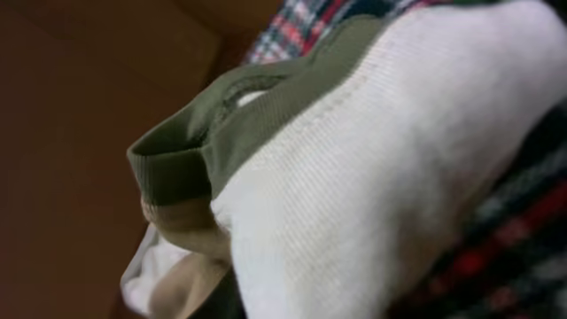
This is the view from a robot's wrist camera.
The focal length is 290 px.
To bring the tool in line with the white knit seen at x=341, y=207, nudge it right.
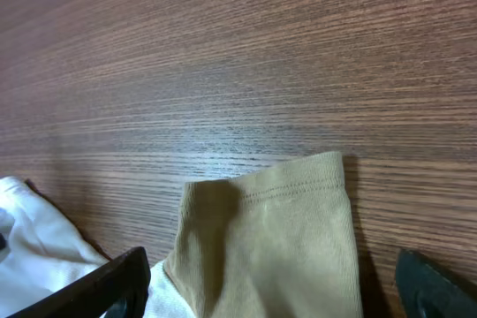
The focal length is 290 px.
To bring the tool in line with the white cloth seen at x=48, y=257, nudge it left.
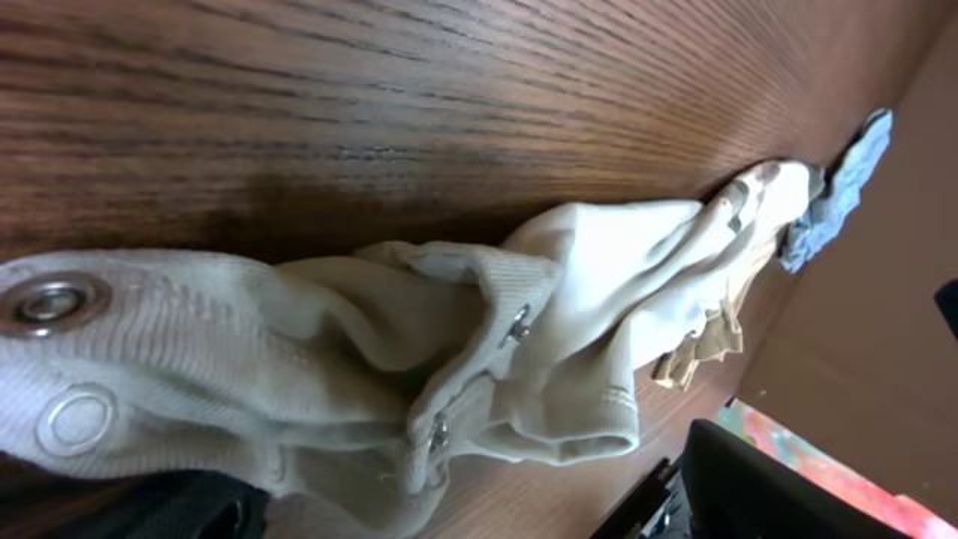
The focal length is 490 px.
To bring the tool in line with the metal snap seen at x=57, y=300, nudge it left.
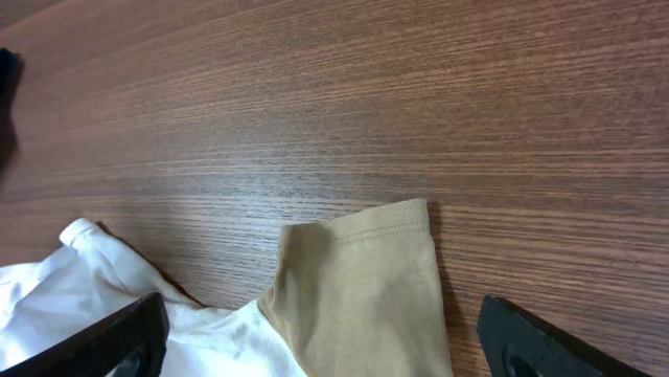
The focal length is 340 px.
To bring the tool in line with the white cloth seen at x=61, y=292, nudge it left.
